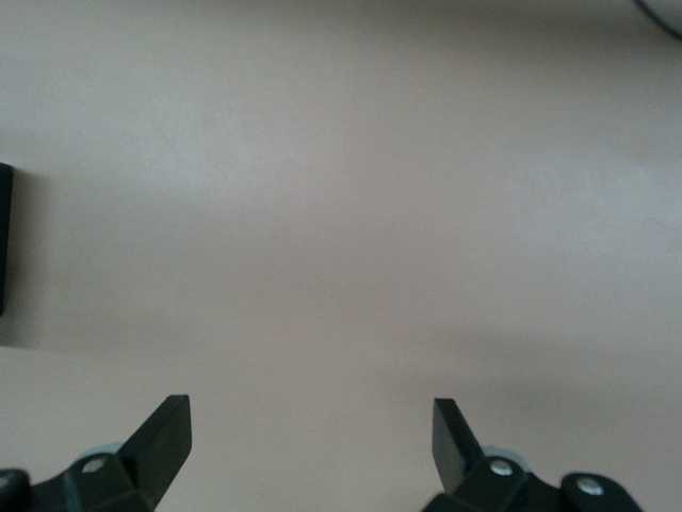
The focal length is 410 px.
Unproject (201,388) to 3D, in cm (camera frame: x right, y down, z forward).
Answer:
(-20.2, 18.7, 58.5)

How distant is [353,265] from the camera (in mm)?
563

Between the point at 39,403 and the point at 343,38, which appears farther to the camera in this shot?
the point at 39,403

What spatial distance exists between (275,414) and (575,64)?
62.2cm

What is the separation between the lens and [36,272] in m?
0.581

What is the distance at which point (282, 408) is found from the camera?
1.914 ft

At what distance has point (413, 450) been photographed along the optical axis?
58.2cm

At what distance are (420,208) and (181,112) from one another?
0.348 m

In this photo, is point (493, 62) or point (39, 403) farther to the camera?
point (39, 403)

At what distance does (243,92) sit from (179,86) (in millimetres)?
88

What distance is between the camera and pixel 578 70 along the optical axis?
533 mm

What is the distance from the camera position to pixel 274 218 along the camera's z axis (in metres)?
0.562

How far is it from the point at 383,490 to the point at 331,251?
1.151 feet

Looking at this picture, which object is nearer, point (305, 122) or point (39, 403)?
point (305, 122)

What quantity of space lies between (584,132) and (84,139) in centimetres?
67.4

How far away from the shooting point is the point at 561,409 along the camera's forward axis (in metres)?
0.569

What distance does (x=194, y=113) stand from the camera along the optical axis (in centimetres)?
55.5

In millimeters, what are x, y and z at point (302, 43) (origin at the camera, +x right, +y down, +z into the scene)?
(-55, -284, 542)

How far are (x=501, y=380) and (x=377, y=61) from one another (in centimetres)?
46.3

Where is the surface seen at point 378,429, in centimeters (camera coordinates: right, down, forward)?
(5.0, 24.2, 58.1)

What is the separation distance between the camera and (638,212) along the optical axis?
1.787 feet
